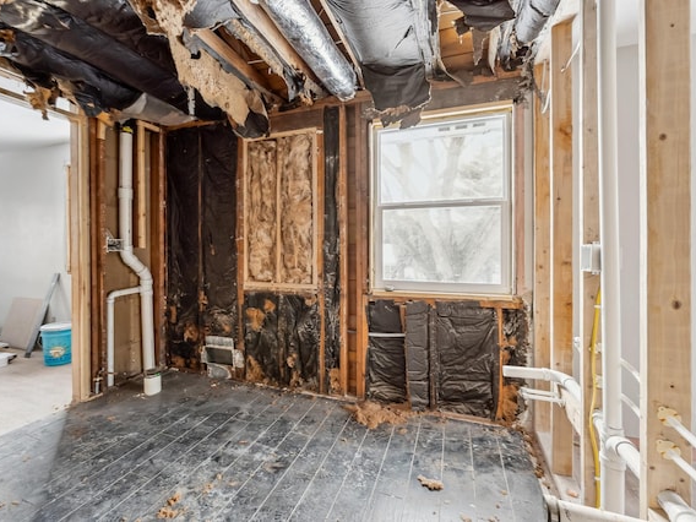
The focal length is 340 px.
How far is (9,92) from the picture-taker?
2277mm

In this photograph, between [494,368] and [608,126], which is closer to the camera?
[608,126]

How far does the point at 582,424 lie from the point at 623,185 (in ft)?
5.31

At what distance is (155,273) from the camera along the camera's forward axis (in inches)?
135

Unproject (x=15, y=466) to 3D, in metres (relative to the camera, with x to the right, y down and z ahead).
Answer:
(-1.92, 1.19, 1.88)

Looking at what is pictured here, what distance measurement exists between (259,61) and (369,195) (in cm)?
131

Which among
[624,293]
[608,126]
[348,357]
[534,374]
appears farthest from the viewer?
[348,357]

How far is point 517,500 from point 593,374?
0.80 m

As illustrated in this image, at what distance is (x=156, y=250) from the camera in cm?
345

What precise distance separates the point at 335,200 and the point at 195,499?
2.20 m

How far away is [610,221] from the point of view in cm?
125

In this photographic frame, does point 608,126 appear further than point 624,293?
No

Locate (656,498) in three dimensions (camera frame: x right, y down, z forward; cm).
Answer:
(91, 70, 104)

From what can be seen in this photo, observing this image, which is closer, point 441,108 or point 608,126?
point 608,126

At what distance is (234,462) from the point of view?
77.4 inches

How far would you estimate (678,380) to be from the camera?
1017 millimetres

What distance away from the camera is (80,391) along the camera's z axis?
2.76 metres

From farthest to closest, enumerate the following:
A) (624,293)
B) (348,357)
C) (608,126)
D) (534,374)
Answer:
(348,357), (624,293), (534,374), (608,126)

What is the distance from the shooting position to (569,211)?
1842 mm

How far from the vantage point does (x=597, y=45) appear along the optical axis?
1369 mm

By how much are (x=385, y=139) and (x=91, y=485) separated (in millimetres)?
2961

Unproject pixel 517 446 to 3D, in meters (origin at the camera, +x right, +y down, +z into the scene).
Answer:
(1.09, 1.20, 2.22)

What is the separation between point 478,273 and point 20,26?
3.15 meters
